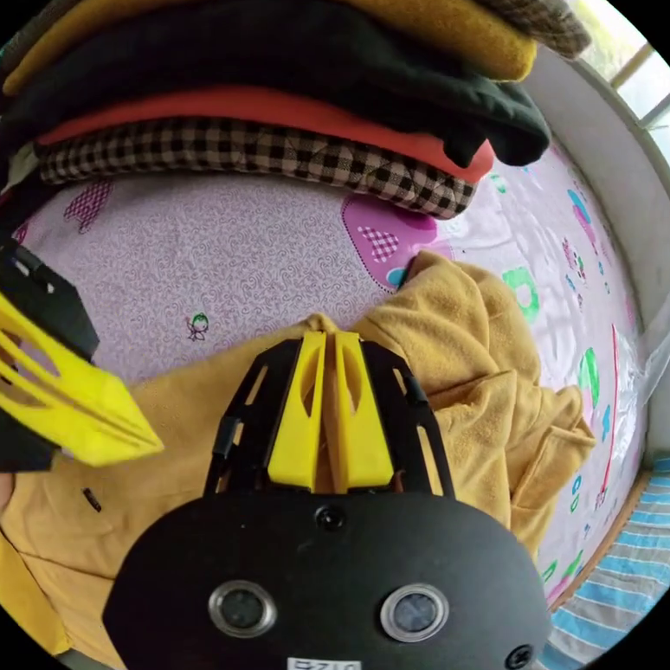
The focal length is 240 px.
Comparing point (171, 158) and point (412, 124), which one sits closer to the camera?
point (412, 124)

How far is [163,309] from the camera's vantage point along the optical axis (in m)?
0.205

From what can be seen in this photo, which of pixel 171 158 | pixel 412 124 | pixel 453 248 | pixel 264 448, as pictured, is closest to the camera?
pixel 264 448

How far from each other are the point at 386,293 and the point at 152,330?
0.252 m

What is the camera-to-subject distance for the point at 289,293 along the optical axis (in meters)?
0.239

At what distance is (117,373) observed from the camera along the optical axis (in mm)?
181

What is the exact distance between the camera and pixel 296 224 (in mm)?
254

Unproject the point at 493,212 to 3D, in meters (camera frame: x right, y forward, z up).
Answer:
(0.287, 0.345, 0.215)

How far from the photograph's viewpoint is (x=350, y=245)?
0.264 m

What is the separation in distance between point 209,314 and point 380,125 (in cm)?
24.0

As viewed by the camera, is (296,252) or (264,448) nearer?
(264,448)

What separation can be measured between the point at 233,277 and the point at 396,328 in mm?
167

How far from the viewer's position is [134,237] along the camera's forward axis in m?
0.201

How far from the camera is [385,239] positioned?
0.277 m

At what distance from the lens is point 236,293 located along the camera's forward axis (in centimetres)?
22.7

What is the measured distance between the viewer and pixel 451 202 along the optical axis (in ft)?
0.815

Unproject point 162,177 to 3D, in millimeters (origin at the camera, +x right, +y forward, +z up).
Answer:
(-214, 214, 195)

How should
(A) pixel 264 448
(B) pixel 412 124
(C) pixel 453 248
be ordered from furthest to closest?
1. (C) pixel 453 248
2. (B) pixel 412 124
3. (A) pixel 264 448

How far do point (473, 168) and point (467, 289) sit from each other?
0.449 ft

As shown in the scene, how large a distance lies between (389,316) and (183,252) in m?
0.220

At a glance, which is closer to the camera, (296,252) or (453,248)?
(296,252)

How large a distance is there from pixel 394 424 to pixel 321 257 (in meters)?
0.216

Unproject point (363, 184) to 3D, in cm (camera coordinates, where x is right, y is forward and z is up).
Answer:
(3.2, 23.4, 16.4)
